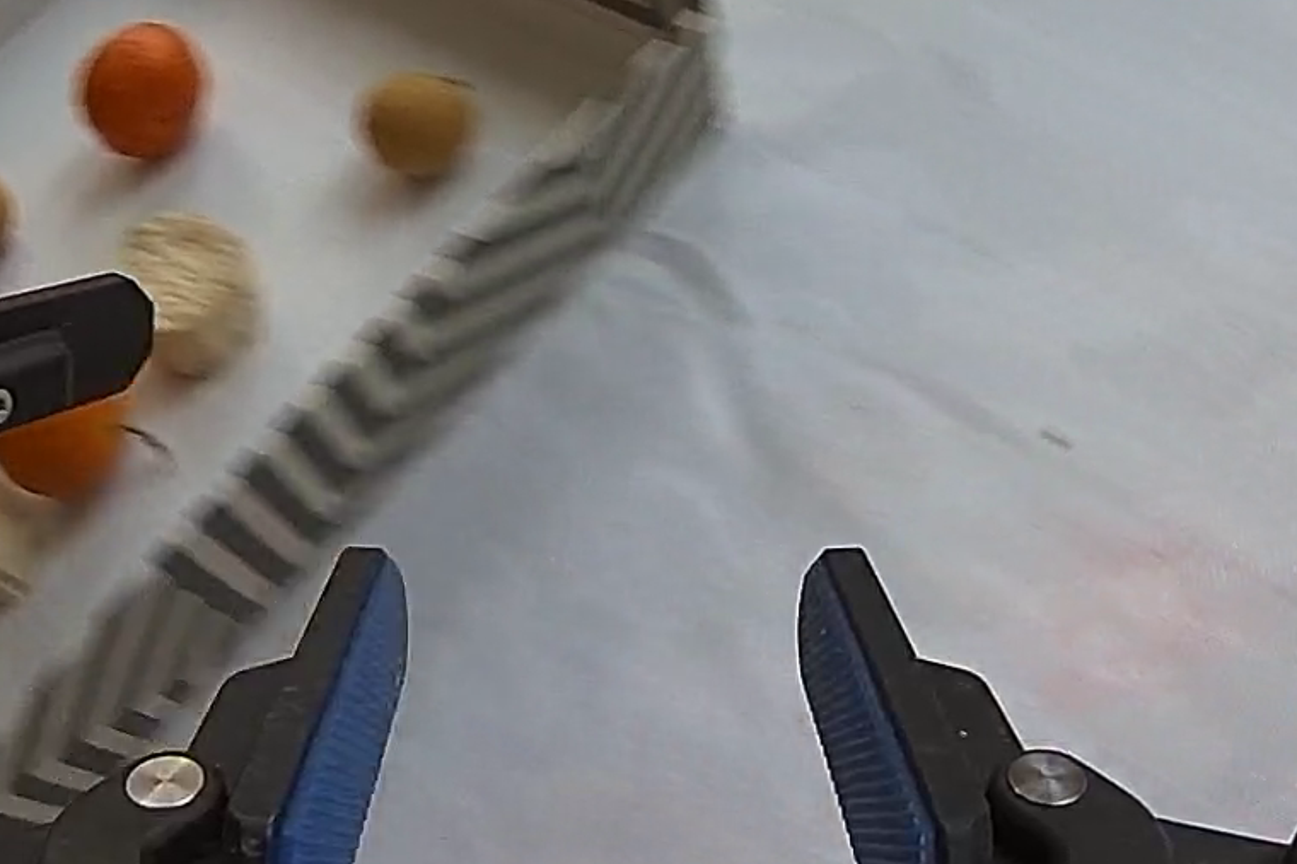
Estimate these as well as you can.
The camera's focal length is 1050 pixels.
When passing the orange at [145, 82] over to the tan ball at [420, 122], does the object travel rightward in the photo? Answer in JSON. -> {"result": "yes"}
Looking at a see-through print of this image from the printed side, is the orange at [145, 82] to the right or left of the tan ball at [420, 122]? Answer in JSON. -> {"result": "left"}
